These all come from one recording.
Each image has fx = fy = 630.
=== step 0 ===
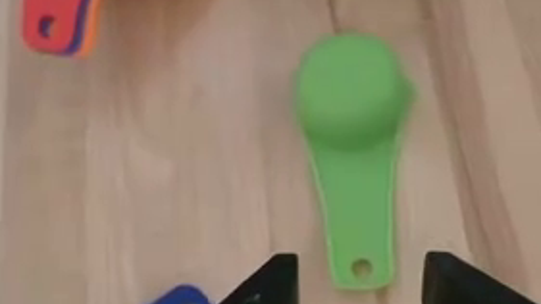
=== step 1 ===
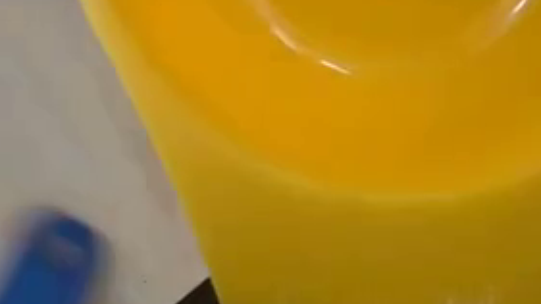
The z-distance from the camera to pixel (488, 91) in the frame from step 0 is 32.3 centimeters.
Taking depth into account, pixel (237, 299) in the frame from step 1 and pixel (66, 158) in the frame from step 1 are 15.7 centimeters apart.
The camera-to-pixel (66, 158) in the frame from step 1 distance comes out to 22.3 centimeters.
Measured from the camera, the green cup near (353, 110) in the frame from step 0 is 30.4 centimeters away.
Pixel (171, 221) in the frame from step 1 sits 21.4 centimeters from the camera.
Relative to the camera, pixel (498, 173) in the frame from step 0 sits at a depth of 30.7 centimeters.
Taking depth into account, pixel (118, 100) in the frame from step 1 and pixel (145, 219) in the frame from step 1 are 4.2 centimeters apart.
